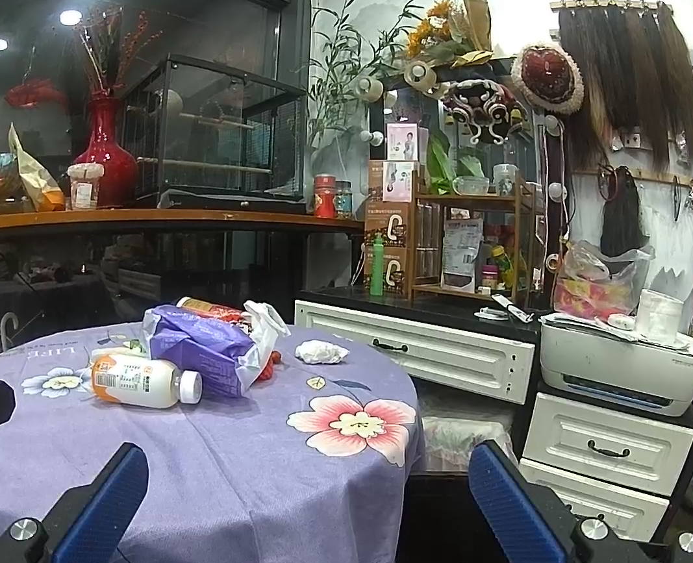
Report the depth value at the spot at pixel (x=155, y=242). (Unit: m) Reply in plain English.
=> From where the picture was taken, the spot at pixel (x=155, y=242) is about 2.38 m away.
Estimate the distance between the camera and the spot at pixel (x=376, y=134). (Unit: m) Reply in plain English.
=> The spot at pixel (x=376, y=134) lies at roughly 1.51 m from the camera.
the depth at the spot at pixel (x=7, y=252)? (Unit: m) Reply in plain English.
=> The depth of the spot at pixel (x=7, y=252) is 1.32 m.
Looking at this photo, what's the depth of the spot at pixel (x=224, y=28)? (Unit: m) Reply in plain English.
=> In this image, the depth of the spot at pixel (x=224, y=28) is roughly 1.62 m.
Determine whether the spot at pixel (x=403, y=69) or the spot at pixel (x=14, y=514) is closer to the camera. Reply in plain English.
=> Of the spot at pixel (x=403, y=69) and the spot at pixel (x=14, y=514), nearest the camera position is the spot at pixel (x=14, y=514).
The spot at pixel (x=434, y=182) is how far from the camera? (Unit: m) Reply in plain English.
=> The depth of the spot at pixel (x=434, y=182) is 1.20 m.
How far is the spot at pixel (x=403, y=69) to the spot at pixel (x=7, y=252)? (Unit: m) Reply in plain English.
=> Going straight from the spot at pixel (x=403, y=69) to the spot at pixel (x=7, y=252) covers 1.86 m.
